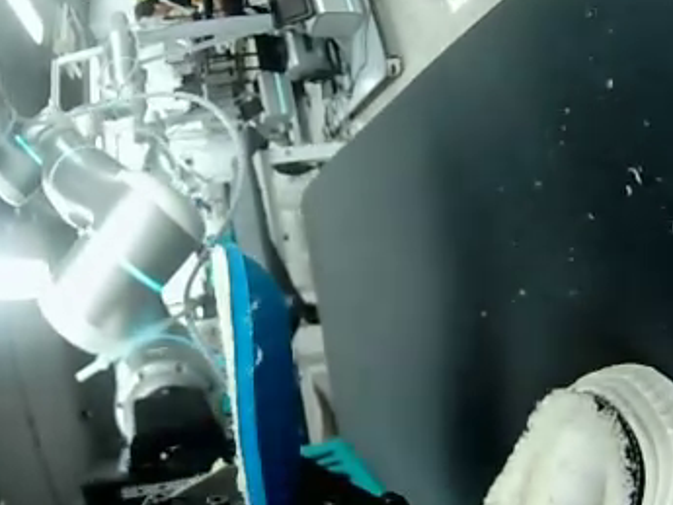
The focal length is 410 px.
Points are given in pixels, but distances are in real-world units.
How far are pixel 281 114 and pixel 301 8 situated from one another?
144.9cm

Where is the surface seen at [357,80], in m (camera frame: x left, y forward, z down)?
(-0.124, 1.864, -0.824)

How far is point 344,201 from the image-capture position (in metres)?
0.47

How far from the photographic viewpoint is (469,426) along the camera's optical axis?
0.27m

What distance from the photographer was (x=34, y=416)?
9.634 feet

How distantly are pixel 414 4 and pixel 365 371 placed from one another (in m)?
1.48

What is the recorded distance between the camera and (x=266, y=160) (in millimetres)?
1229

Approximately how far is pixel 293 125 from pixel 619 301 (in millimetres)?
3144

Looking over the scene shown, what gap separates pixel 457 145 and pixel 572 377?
14.8cm

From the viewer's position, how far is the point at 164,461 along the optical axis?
0.706ft

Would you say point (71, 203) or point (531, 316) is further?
point (71, 203)

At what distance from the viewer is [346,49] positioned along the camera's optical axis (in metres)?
1.87

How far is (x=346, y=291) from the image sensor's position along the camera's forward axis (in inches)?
20.00

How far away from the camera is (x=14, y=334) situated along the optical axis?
2.90 m

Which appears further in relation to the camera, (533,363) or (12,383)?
(12,383)

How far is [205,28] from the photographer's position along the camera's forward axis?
176.6cm

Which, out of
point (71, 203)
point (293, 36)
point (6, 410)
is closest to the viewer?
point (71, 203)

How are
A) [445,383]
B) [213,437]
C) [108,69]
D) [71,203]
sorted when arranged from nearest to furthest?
[213,437], [445,383], [71,203], [108,69]

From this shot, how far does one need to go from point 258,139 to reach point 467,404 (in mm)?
1113

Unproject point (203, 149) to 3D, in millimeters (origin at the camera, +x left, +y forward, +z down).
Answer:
(1392, 4225, -1154)

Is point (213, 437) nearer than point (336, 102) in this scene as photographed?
Yes

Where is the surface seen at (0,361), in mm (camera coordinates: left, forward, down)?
(2852, 2579, 847)

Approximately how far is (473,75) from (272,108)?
300.4 cm
